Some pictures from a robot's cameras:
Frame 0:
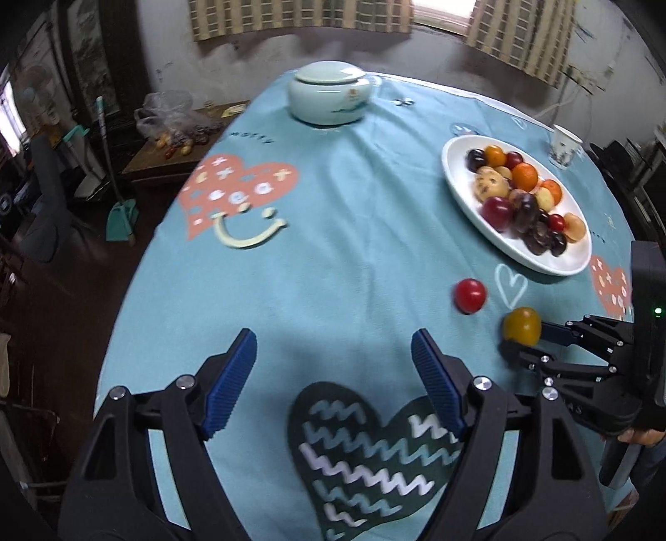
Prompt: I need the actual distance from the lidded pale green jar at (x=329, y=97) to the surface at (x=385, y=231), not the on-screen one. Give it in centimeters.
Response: 21.7

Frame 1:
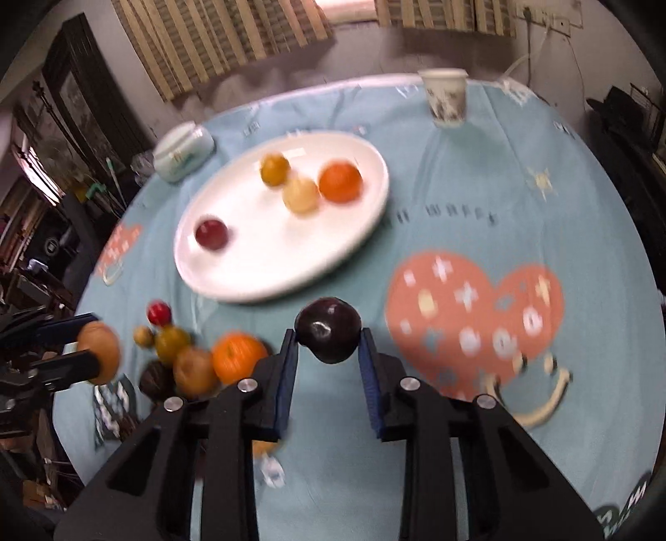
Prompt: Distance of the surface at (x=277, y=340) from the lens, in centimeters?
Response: 20.1

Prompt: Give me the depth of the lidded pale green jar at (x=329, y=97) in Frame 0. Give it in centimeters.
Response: 30.7

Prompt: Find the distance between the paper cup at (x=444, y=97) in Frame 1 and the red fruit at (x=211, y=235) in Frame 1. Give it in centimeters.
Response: 34.2

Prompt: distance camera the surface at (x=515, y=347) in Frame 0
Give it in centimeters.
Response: 16.5

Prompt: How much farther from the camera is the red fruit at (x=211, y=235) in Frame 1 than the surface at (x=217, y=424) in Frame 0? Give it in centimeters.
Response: 18.5

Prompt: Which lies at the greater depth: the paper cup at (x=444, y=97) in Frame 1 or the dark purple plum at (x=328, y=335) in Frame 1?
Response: paper cup

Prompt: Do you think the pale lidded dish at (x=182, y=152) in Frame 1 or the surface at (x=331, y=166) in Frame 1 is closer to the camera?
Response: surface at (x=331, y=166) in Frame 1

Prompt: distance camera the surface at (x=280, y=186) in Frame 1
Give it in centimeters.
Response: 30.3

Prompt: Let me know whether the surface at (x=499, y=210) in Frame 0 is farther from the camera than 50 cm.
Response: Nope

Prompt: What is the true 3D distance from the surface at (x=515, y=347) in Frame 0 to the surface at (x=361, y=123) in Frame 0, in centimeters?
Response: 36.4

